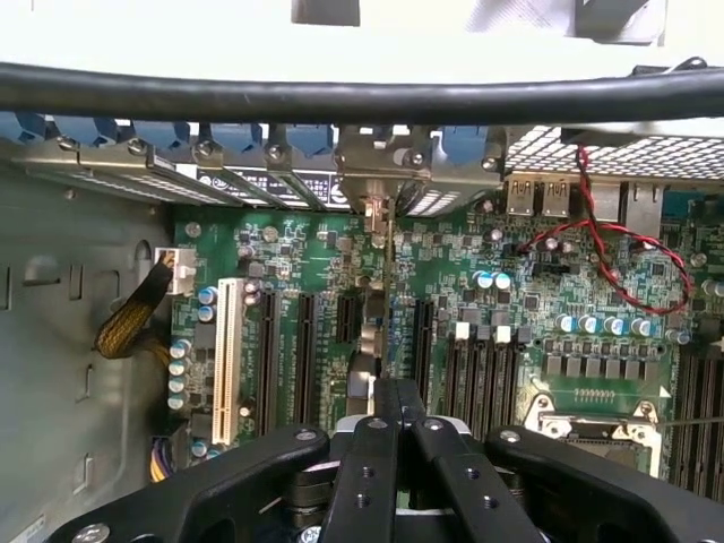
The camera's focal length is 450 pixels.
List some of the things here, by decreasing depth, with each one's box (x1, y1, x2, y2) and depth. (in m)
green motherboard: [172, 195, 724, 441]; 0.221 m
blue plastic clip: [286, 124, 334, 158]; 0.117 m
blue plastic clip: [209, 123, 262, 153]; 0.117 m
blue plastic clip: [53, 115, 119, 147]; 0.117 m
blue plastic clip: [132, 121, 190, 149]; 0.117 m
blue plastic clip: [441, 127, 488, 165]; 0.114 m

